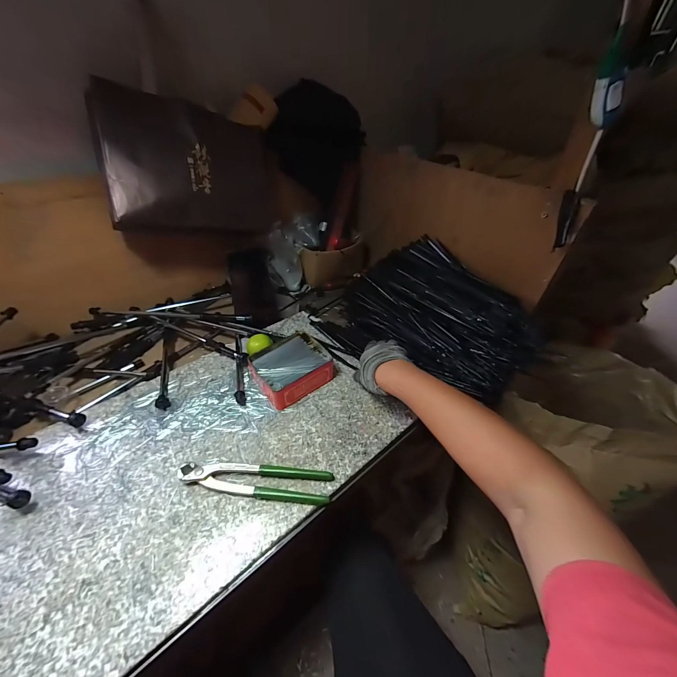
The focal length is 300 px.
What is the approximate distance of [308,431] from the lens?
18.35 inches

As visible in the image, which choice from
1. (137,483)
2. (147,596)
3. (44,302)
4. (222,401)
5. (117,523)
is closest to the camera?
(147,596)

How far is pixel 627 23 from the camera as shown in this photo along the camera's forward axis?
0.370 metres

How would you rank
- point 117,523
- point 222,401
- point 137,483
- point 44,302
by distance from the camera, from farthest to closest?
point 44,302, point 222,401, point 137,483, point 117,523

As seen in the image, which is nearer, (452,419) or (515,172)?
(452,419)

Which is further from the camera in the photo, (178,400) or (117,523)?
(178,400)

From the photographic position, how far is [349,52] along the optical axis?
0.855 metres

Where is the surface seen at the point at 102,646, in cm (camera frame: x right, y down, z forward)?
(-22.9, 29.9, 29.1)

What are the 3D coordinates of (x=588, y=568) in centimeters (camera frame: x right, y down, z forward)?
(17.8, 16.4, 21.3)

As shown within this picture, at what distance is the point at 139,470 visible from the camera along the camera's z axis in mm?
417

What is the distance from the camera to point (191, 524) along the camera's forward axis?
36.9 cm

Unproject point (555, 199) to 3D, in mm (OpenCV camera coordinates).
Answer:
(358, -230, 494)

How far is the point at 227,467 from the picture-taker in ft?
1.333

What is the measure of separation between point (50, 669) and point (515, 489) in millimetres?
472

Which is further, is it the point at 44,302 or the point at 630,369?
the point at 630,369

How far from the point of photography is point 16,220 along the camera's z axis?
20.16 inches

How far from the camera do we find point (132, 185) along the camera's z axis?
1.630 ft

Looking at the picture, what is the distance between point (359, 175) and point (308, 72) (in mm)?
383

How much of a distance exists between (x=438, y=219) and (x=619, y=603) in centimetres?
65.9

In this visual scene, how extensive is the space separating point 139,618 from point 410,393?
37.6 cm

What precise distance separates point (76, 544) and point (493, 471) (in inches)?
19.05

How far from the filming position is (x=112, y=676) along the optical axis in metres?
0.277

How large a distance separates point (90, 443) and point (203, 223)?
41.4cm
